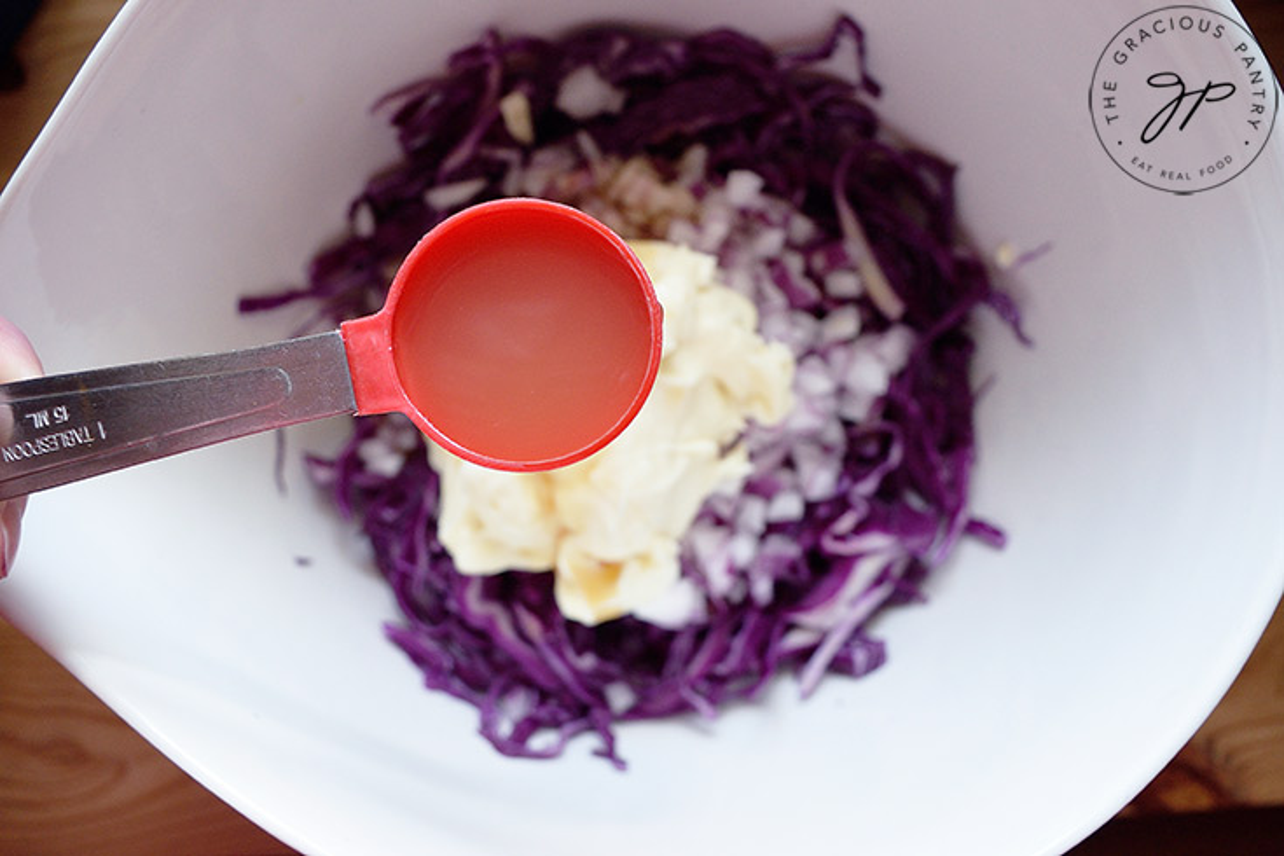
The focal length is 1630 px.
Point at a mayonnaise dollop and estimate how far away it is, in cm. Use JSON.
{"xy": [638, 469], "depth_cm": 37.2}
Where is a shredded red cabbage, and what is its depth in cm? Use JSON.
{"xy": [807, 290], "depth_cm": 40.2}
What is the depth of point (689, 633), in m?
0.395
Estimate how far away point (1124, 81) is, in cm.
32.9
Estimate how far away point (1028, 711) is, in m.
0.350
